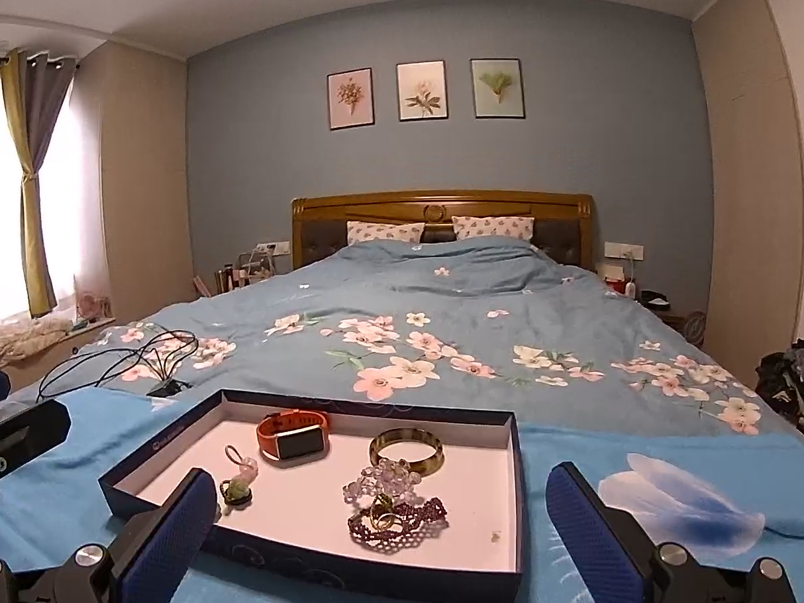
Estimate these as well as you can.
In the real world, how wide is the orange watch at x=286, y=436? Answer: 6.4 centimeters.
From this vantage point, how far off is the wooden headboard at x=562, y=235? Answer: 198.7 centimeters.
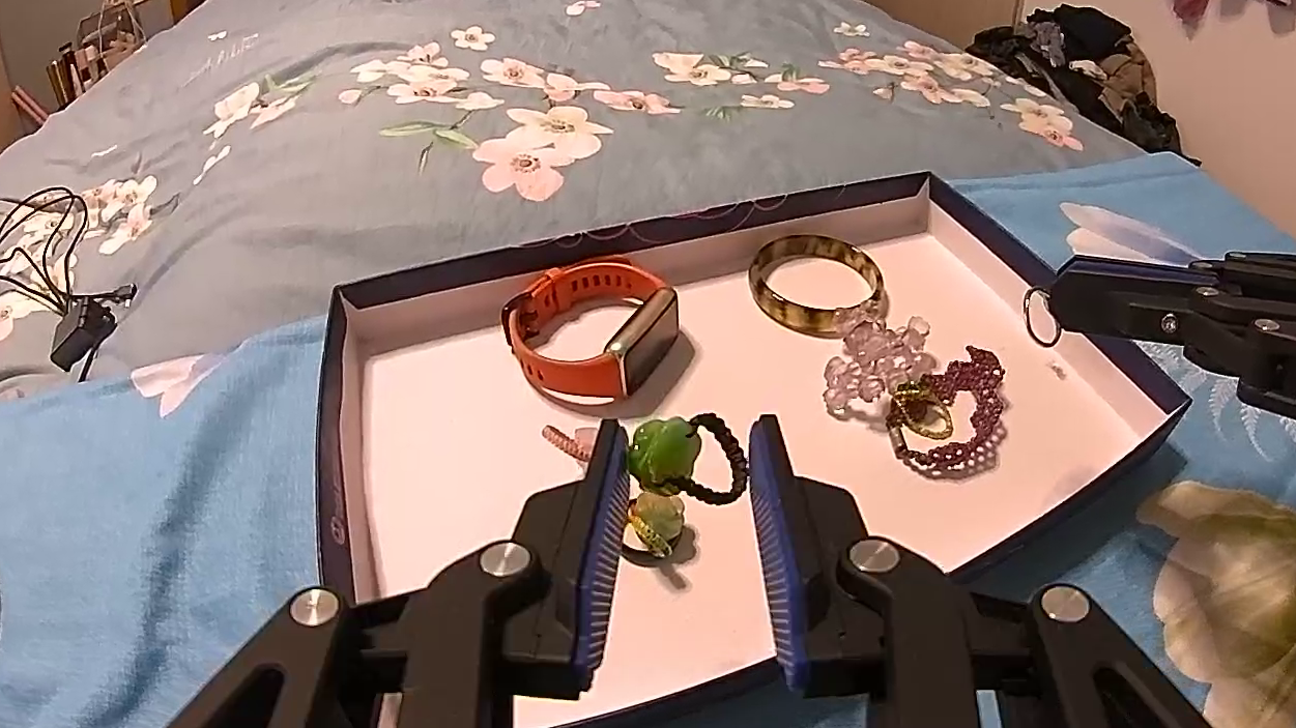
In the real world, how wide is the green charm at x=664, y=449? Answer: 1.3 centimeters.
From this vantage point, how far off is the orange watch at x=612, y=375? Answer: 22.2 centimeters.
